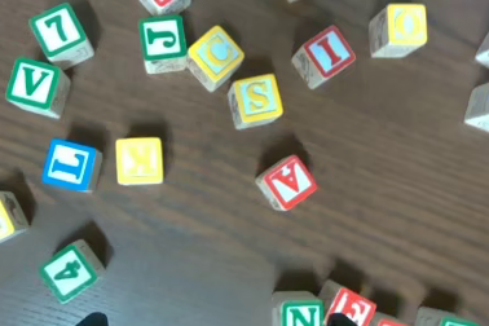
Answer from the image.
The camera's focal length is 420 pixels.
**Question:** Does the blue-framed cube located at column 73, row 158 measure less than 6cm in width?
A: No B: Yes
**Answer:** B

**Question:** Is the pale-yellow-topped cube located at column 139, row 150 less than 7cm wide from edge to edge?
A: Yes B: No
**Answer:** A

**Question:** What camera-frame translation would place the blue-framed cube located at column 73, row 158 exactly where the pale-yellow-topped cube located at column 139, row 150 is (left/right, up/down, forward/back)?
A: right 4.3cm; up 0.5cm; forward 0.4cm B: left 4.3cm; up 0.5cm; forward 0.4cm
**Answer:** A

